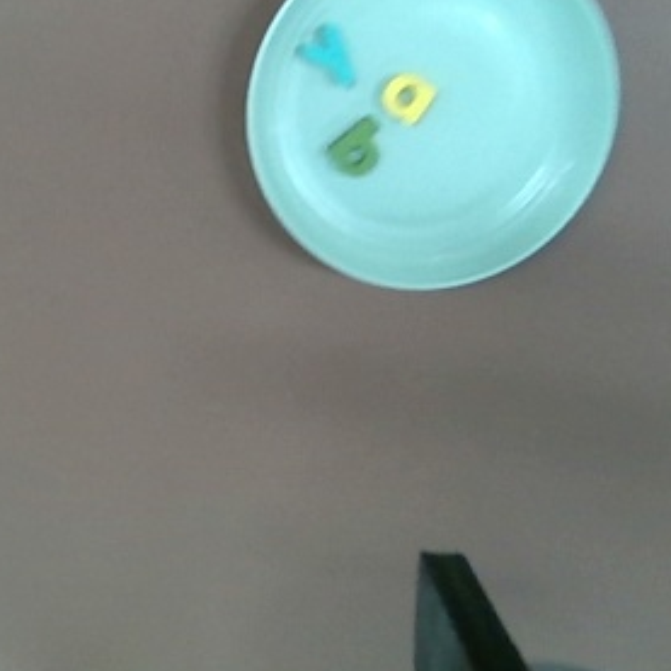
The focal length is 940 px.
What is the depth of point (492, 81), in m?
0.52
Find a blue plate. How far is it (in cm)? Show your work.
Position in the image: (434, 83)
Edge pixels: (248, 102), (618, 102)
Apparent span = 618 - 248 = 370 px
True span ≈ 19.8 cm
Distance from the camera = focal length * true span / apparent span = 940 * 19.8 / 370 = 50.3 cm
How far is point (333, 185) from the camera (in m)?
0.53
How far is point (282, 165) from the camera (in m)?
0.52
